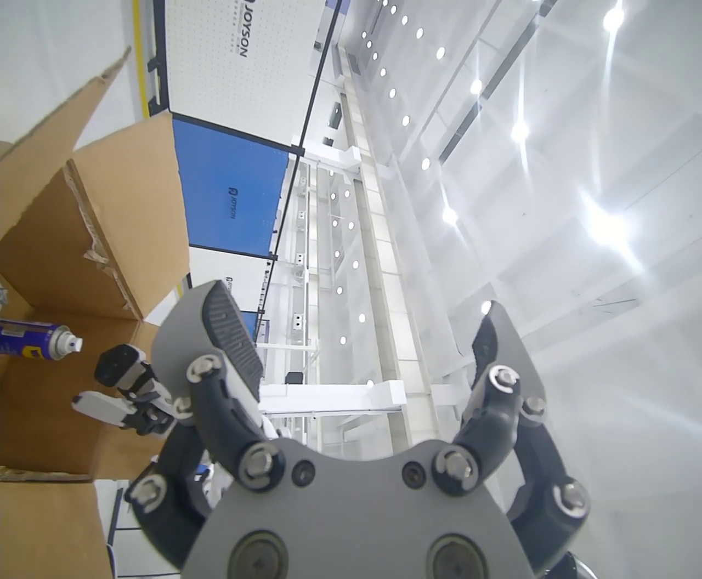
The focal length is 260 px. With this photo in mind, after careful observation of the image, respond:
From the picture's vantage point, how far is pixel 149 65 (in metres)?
1.663

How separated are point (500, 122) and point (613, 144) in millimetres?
1927

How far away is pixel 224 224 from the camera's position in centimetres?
273.6

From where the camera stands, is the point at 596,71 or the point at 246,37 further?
the point at 596,71

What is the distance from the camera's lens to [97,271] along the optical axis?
308 millimetres

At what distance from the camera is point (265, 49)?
1654mm

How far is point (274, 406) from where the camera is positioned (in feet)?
18.516

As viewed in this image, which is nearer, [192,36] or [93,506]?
[93,506]

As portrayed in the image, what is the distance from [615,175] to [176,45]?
4.746 metres

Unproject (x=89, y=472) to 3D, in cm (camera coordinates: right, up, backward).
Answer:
(-33.6, -22.9, -29.6)

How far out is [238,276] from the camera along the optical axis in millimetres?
3461

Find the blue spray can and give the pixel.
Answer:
(29, 339)

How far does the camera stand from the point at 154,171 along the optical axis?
0.293 m

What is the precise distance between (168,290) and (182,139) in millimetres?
2249

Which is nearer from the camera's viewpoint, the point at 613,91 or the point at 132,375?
the point at 132,375

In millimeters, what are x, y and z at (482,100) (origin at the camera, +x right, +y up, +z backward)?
(2344, 3570, -4779)

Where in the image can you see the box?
[127, 219]

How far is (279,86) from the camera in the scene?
1843 millimetres

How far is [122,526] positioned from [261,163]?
3.327 meters
